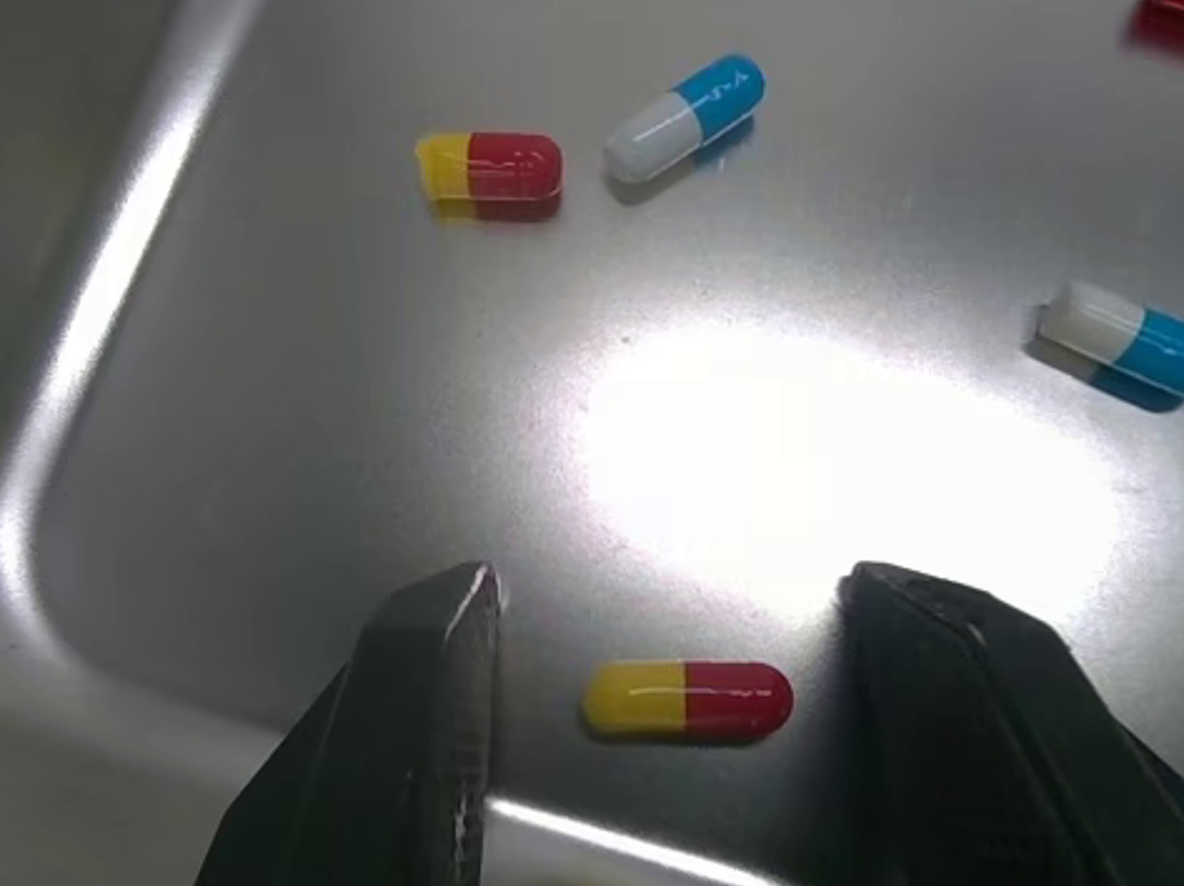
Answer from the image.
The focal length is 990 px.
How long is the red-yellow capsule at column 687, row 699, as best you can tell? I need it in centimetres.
2.1 centimetres.
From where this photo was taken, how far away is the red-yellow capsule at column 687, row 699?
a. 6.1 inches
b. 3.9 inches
b
